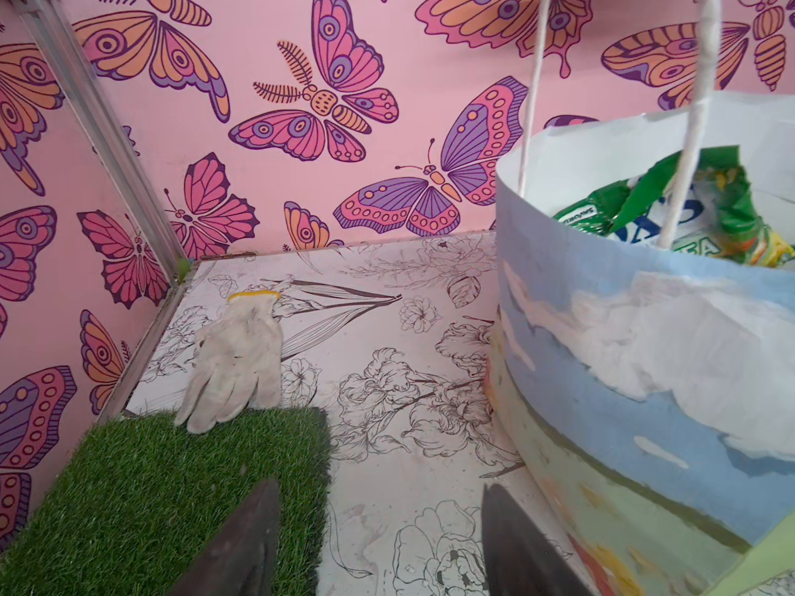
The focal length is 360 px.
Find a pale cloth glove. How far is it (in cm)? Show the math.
Pixel: (234, 379)
Endpoints: (195, 361), (280, 363)
Span in the image = sqrt((280 - 195)**2 + (363 - 361)**2) = 85 px
Actual span ~ 10.2 cm
Distance = focal length * actual span / span in the image = 360 * 10.2 / 85 = 43.2 cm
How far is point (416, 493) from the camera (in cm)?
33.4
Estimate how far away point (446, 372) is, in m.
0.426
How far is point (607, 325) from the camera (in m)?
0.150
